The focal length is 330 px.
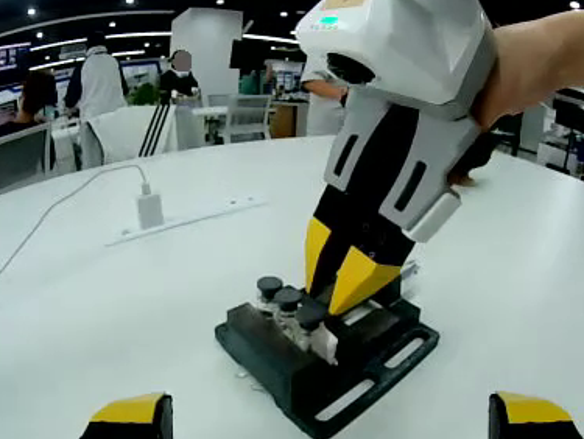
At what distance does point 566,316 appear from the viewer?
27.6cm

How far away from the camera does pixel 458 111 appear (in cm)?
12.9

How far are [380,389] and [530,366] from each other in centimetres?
15.1

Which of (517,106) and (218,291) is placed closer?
(517,106)

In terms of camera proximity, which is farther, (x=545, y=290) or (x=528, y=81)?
(x=545, y=290)

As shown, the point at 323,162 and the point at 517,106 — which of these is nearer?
the point at 517,106

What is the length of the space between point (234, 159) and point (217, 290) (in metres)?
0.660

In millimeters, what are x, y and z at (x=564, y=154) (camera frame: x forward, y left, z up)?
(3794, -4178, 1173)

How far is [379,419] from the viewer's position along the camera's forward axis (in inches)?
7.37

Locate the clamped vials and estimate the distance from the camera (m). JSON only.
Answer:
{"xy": [287, 304], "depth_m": 0.214}

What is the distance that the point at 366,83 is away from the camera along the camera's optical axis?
5.42 inches

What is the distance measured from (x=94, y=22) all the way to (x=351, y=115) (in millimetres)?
6414

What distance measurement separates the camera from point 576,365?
205 millimetres

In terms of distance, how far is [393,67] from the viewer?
0.374ft

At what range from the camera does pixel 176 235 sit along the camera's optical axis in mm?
457

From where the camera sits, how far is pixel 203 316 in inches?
11.51

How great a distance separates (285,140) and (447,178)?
47.09 inches

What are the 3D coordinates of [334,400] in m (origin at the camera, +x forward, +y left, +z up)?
(0.203, -0.027, -0.125)
